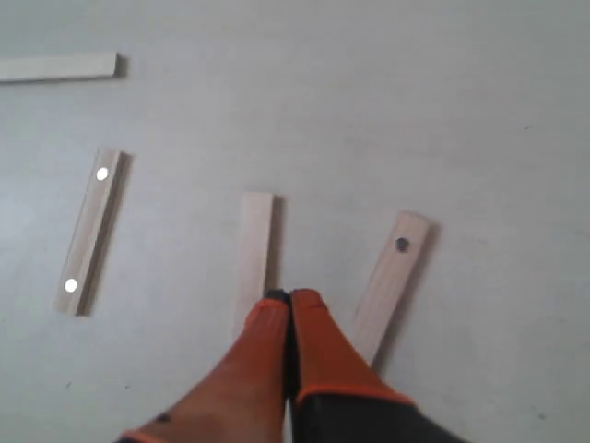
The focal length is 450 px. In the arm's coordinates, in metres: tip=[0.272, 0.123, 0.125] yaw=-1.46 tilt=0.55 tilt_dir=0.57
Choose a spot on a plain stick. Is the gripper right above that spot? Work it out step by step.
Plain stick: pixel (252, 254)
Spot straight below the gripper: (352, 291)
Error right in the image ~ -0.060 m
Error up in the image ~ 0.020 m
Image right, in the arm's axes = (cos(yaw), sin(yaw)) = (cos(-1.46), sin(-1.46)) = (0.111, -0.994)
Image up, in the arm's axes = (-sin(yaw), cos(yaw)) = (0.994, 0.111)
Move = error right * image right + error up * image up = -0.060 * (0.111, -0.994) + 0.020 * (0.994, 0.111) = (0.013, 0.062) m
New position = tip + move = (0.272, 0.123) + (0.013, 0.062) = (0.285, 0.185) m
Length of the move = sqrt(0.013**2 + 0.062**2) = 0.063 m
Lined up (within 0.02 m)? 0.063 >= 0.02, so no
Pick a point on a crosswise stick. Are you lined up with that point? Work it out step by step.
Crosswise stick: pixel (57, 66)
Spot straight below the gripper: (352, 291)
Error right in the image ~ -0.213 m
Error up in the image ~ 0.153 m
Image right, in the arm's axes = (cos(yaw), sin(yaw)) = (cos(-1.46), sin(-1.46)) = (0.111, -0.994)
Image up, in the arm's axes = (-sin(yaw), cos(yaw)) = (0.994, 0.111)
Move = error right * image right + error up * image up = -0.213 * (0.111, -0.994) + 0.153 * (0.994, 0.111) = (0.128, 0.229) m
New position = tip + move = (0.272, 0.123) + (0.128, 0.229) = (0.400, 0.352) m
Length of the move = sqrt(0.128**2 + 0.229**2) = 0.262 m
Lined up (within 0.02 m)? 0.262 >= 0.02, so no
